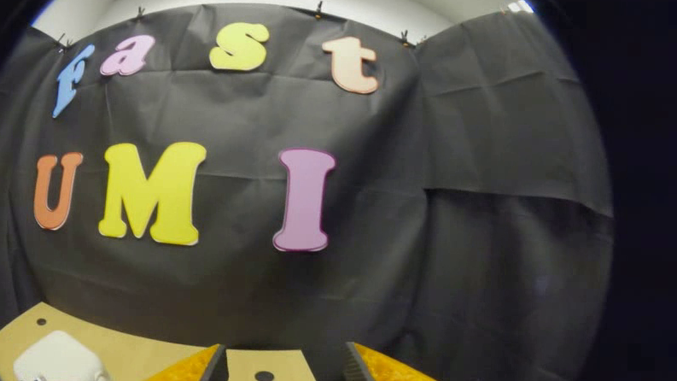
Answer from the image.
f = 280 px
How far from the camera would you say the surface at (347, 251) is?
In this image, the depth of the surface at (347, 251) is roughly 847 mm.

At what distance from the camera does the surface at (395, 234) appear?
The surface at (395, 234) has a depth from the camera of 932 mm.

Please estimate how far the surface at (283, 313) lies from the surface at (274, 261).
The 3D distance between the surface at (283, 313) and the surface at (274, 261) comes to 188 mm.

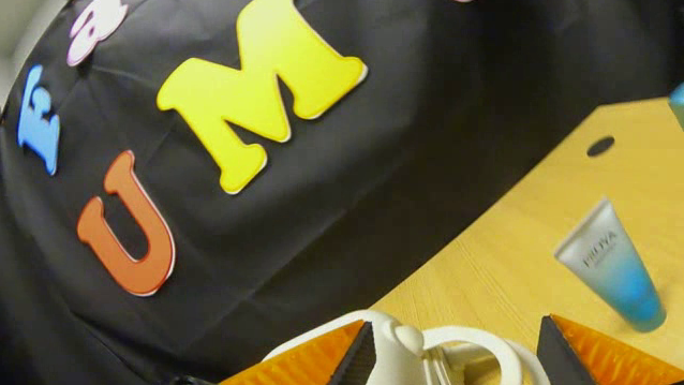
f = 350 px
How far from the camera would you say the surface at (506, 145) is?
In this image, the depth of the surface at (506, 145) is roughly 513 mm.

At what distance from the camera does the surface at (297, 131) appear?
The surface at (297, 131) has a depth from the camera of 562 mm.

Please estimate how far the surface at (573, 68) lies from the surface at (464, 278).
The 3D distance between the surface at (573, 68) and the surface at (464, 278) comes to 458 mm.

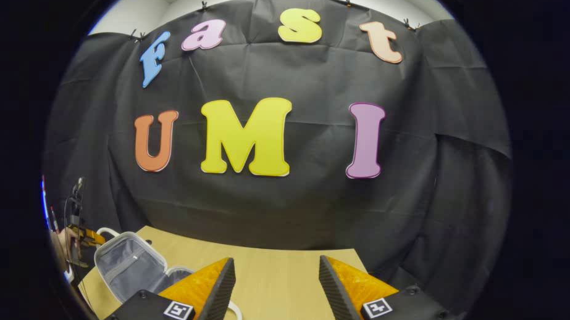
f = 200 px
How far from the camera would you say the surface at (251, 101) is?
In this image, the depth of the surface at (251, 101) is roughly 751 mm.

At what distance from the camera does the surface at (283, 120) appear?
The surface at (283, 120) has a depth from the camera of 747 mm.

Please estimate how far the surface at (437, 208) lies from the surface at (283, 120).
The 3D distance between the surface at (437, 208) and the surface at (283, 120) comes to 893 mm.

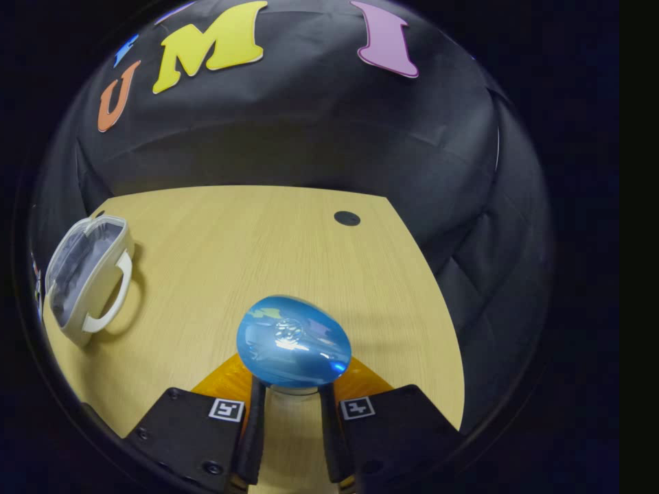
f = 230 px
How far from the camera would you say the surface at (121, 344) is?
In this image, the depth of the surface at (121, 344) is roughly 169 mm.

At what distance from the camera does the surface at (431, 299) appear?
The surface at (431, 299) has a depth from the camera of 335 mm.

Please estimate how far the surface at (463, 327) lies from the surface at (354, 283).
The 3D distance between the surface at (463, 327) and the surface at (354, 283) comes to 869 mm.

